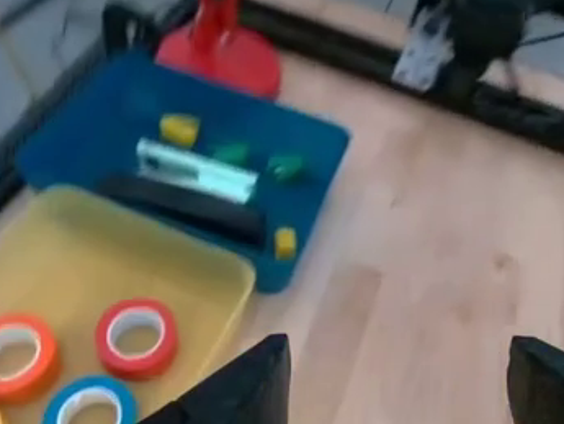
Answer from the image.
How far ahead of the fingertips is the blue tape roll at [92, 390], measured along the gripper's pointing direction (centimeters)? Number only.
22.7
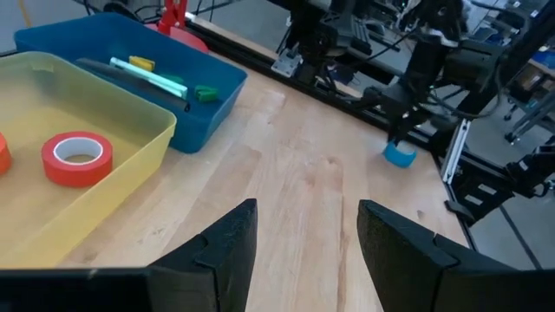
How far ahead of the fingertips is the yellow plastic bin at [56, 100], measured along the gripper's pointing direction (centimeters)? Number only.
25.9
